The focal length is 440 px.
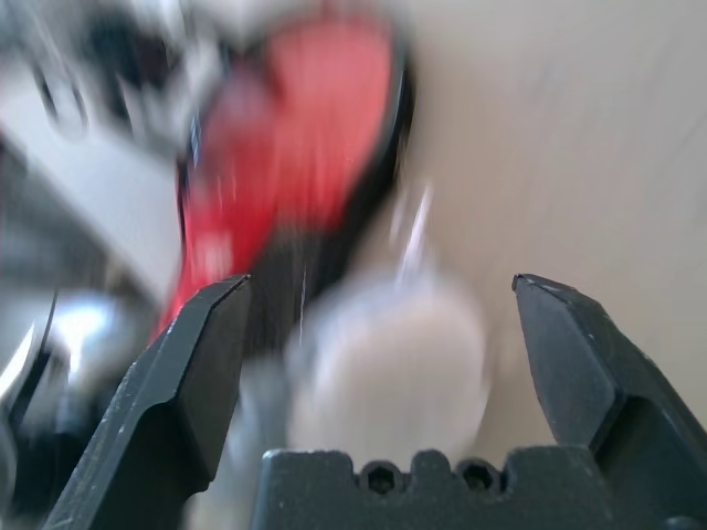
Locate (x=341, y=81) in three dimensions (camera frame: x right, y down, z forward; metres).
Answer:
(-0.003, -0.115, 0.271)

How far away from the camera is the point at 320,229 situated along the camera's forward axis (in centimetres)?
23.4

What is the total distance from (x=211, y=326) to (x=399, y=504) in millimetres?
52

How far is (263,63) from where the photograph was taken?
31.7 centimetres

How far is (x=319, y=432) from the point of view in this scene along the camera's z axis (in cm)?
21.6

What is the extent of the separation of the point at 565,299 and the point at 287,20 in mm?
307

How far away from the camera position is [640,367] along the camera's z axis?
76mm

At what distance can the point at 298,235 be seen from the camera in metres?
0.239

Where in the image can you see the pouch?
(387, 366)

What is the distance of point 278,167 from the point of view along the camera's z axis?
0.269 meters

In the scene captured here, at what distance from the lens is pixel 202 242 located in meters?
0.277

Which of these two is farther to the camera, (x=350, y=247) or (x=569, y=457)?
(x=350, y=247)

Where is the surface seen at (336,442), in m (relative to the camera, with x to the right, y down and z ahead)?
(-0.005, 0.086, 0.210)

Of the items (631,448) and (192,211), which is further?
(192,211)

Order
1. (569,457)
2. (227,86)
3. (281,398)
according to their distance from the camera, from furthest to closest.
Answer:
1. (227,86)
2. (281,398)
3. (569,457)

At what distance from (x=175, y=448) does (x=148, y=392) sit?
12mm

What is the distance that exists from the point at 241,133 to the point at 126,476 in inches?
10.63

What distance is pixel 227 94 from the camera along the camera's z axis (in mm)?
326
